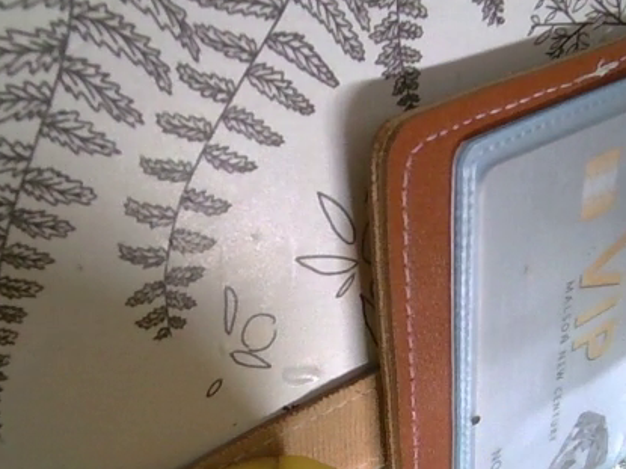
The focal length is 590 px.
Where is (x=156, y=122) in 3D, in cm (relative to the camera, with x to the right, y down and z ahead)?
(-1.7, -1.2, 6.4)

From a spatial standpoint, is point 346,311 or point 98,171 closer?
point 98,171

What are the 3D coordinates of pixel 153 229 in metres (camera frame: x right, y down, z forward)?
(-0.019, -0.001, 0.068)

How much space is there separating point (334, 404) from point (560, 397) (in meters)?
0.051

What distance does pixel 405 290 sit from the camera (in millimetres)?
85

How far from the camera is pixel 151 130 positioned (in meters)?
0.064

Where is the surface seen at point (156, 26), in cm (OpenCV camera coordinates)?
(-1.6, -2.2, 6.1)

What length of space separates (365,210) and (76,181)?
0.135 ft

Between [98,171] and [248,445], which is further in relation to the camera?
[248,445]

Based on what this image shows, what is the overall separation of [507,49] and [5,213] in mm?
74

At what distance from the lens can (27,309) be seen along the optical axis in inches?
2.43

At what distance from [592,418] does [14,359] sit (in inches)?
4.60

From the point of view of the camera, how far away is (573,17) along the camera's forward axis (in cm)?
9.8

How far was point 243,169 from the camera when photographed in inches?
2.84

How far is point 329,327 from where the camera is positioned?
0.292 feet

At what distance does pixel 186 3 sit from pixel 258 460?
0.062 meters

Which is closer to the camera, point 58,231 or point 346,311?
point 58,231

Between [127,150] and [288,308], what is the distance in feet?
0.107

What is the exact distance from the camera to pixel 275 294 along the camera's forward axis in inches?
3.19

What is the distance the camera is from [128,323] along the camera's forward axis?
6.9 centimetres

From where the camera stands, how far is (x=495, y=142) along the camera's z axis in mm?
83
